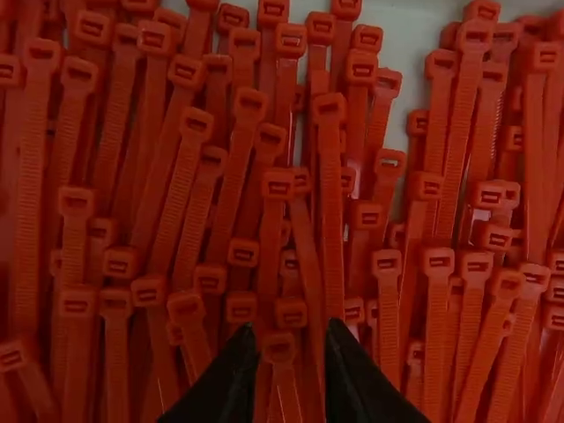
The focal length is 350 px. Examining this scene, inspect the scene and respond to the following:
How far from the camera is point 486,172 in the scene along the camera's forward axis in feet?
0.360

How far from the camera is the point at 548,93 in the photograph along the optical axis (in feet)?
0.360

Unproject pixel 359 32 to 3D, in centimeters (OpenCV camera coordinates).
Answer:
(2.2, -5.7, 10.6)

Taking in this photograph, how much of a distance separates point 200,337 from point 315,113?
7.4cm

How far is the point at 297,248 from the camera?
10.4 cm

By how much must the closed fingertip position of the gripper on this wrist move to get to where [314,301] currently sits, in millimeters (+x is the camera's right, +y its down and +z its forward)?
(7, -8, 9)

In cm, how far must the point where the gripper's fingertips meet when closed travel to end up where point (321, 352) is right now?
1.5

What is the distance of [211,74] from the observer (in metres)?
0.101

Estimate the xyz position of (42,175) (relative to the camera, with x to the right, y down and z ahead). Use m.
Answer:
(-0.068, -0.011, 0.093)

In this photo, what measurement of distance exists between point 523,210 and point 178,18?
0.122m

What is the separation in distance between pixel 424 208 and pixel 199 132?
0.071m

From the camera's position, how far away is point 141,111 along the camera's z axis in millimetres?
99

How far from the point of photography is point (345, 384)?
2.86 inches

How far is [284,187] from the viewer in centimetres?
9.6

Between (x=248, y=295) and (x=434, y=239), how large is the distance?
0.061m

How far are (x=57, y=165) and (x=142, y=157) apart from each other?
2.3 centimetres

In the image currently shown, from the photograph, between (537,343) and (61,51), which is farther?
(537,343)

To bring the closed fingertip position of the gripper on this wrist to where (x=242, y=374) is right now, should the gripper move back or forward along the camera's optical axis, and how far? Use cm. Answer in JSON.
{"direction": "back", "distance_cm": 1.9}

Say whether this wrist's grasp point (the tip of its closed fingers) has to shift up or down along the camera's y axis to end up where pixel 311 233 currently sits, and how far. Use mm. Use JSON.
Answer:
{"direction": "up", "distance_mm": 29}

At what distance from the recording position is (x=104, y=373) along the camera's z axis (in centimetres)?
10.2

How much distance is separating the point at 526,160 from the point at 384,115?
4.8cm

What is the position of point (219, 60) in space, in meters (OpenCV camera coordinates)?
(-0.020, -0.045, 0.100)

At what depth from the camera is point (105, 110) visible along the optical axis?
0.326ft
